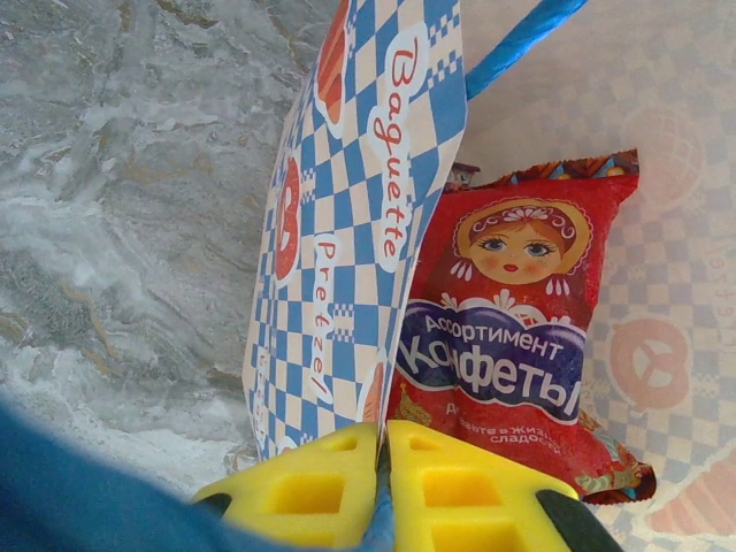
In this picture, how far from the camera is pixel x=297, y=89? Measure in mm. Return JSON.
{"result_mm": 356}
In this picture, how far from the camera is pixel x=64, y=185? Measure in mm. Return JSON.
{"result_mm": 293}
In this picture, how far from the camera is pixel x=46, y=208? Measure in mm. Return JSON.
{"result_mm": 288}
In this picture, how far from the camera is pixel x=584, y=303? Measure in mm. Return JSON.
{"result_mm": 218}
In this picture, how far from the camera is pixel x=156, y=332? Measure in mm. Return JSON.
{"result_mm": 307}
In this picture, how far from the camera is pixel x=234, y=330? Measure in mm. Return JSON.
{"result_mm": 326}
